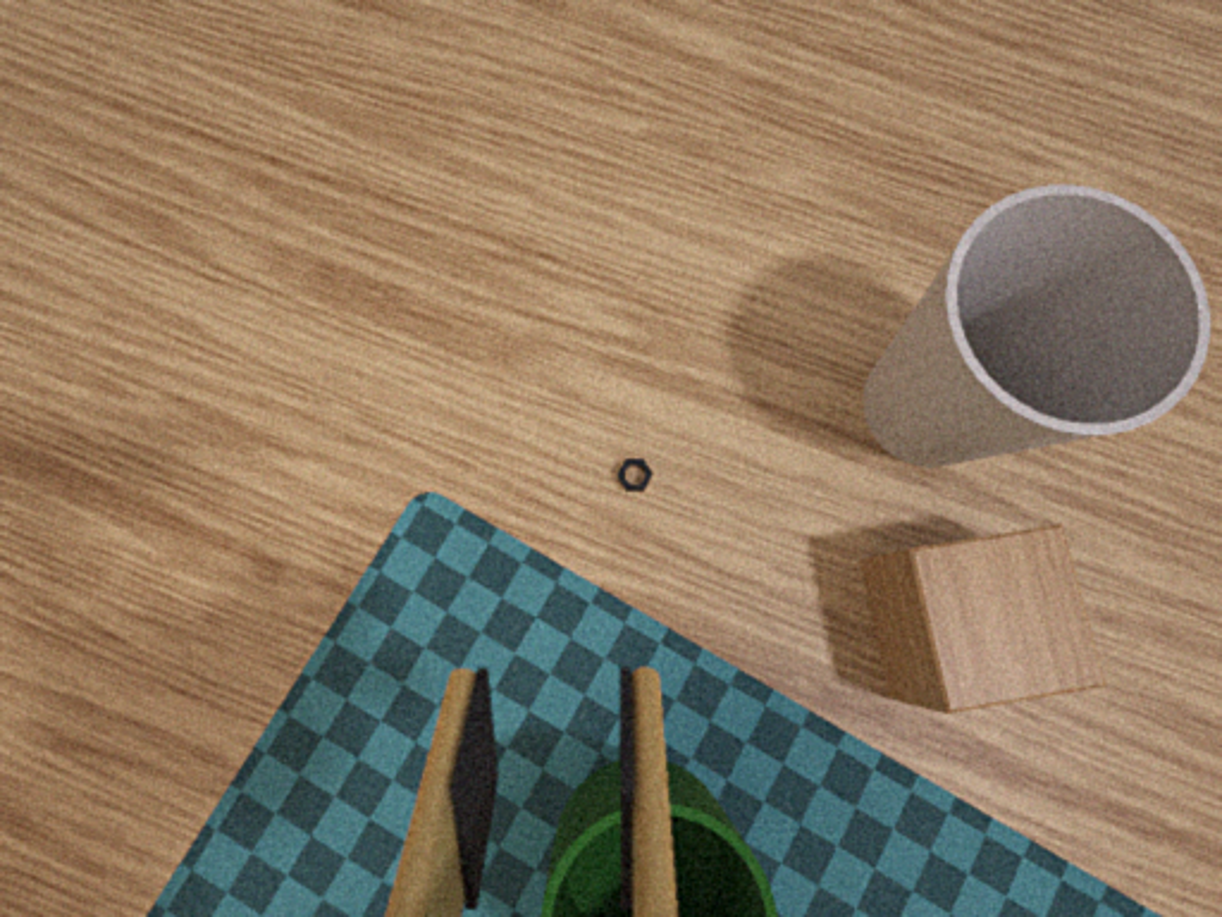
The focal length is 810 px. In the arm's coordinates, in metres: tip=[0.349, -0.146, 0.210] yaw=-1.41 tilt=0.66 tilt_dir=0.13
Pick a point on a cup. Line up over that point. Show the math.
Cup: at (1044, 330)
Going straight down, the gripper lands at: (579, 664)
Offset right in the image ≈ 0.172 m
Offset up in the image ≈ 0.122 m
Image right, in the arm's axes = (cos(yaw), sin(yaw)) = (cos(-1.41), sin(-1.41)) = (0.160, -0.987)
Image up, in the arm's axes = (-sin(yaw), cos(yaw)) = (0.987, 0.160)
Move = offset right · image right + offset up · image up = 0.172 · (0.160, -0.987) + 0.122 · (0.987, 0.160) = (0.148, -0.150) m
Goal = tip + move = (0.349, -0.146) + (0.148, -0.150) = (0.497, -0.296) m
Distance to move = √(0.148² + (-0.150)²) = 0.211 m
Lined up to begin with (within 0.02 m)? 0.211 ≥ 0.02, so no
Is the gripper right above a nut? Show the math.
Nut: at (636, 464)
Going straight down, the gripper lands at: (579, 664)
Offset right in the image ≈ 0.023 m
Offset up in the image ≈ 0.079 m
Image right, in the arm's axes = (cos(yaw), sin(yaw)) = (cos(-1.41), sin(-1.41)) = (0.160, -0.987)
Image up, in the arm's axes = (-sin(yaw), cos(yaw)) = (0.987, 0.160)
Move = offset right · image right + offset up · image up = 0.023 · (0.160, -0.987) + 0.079 · (0.987, 0.160) = (0.082, -0.010) m
Goal = tip + move = (0.349, -0.146) + (0.082, -0.010) = (0.431, -0.156) m
Distance to move = √(0.082² + (-0.010)²) = 0.083 m
Lined up (within 0.02 m)? 0.083 ≥ 0.02, so no
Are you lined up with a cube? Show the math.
Cube: at (982, 622)
Going straight down, the gripper lands at: (579, 664)
Offset right in the image ≈ 0.136 m
Offset up in the image ≈ 0.016 m
Image right, in the arm's axes = (cos(yaw), sin(yaw)) = (cos(-1.41), sin(-1.41)) = (0.160, -0.987)
Image up, in the arm's axes = (-sin(yaw), cos(yaw)) = (0.987, 0.160)
Move = offset right · image right + offset up · image up = 0.136 · (0.160, -0.987) + 0.016 · (0.987, 0.160) = (0.038, -0.132) m
Goal = tip + move = (0.349, -0.146) + (0.038, -0.132) = (0.387, -0.278) m
Distance to move = √(0.038² + (-0.132)²) = 0.137 m
Lined up (within 0.02 m)? 0.137 ≥ 0.02, so no
